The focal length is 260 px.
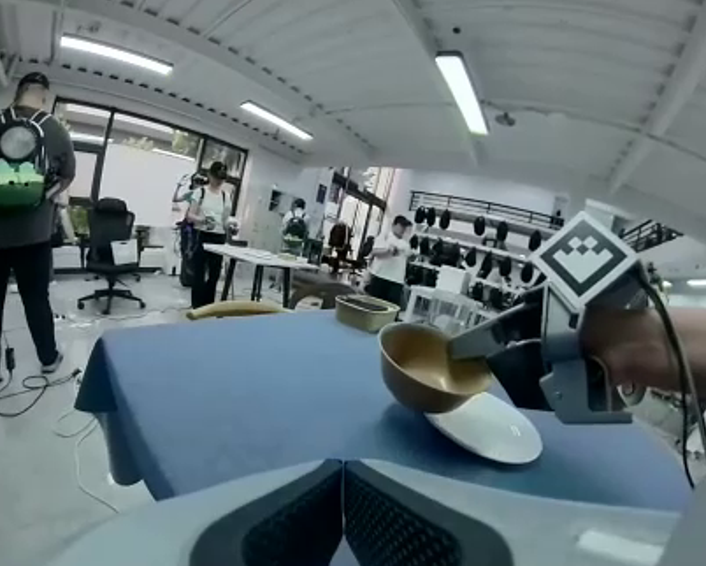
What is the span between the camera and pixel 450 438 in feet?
0.747

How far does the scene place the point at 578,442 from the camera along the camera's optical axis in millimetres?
266

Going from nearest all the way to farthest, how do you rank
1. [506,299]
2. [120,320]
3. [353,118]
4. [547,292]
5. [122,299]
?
[547,292] → [120,320] → [122,299] → [506,299] → [353,118]

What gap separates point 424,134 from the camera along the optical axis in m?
3.716

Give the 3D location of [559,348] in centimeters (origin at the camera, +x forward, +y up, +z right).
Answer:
(17.1, -4.4, 15.8)

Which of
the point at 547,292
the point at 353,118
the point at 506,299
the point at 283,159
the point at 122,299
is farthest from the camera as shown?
the point at 283,159

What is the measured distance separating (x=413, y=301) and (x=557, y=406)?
2418mm

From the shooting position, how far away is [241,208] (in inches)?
191.13

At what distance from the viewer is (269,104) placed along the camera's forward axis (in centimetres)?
362.3

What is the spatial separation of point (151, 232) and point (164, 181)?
892mm

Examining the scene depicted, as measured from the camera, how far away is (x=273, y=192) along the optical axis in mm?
5081

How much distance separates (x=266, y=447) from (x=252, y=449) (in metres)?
0.011

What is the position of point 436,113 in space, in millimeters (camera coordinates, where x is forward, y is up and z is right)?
(3054, 2117, 1021)

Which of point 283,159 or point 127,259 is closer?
point 127,259

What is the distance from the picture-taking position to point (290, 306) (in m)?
1.948

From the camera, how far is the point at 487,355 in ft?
0.782

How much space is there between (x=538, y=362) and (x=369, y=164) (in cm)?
518.5

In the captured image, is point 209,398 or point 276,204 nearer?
point 209,398

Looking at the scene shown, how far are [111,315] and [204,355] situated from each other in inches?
104.95

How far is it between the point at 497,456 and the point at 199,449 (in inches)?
10.27

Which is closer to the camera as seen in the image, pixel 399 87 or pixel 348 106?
pixel 399 87

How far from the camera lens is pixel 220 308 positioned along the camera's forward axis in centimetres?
83.0

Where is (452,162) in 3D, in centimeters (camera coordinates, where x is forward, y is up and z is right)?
(410.9, 196.6, 158.0)
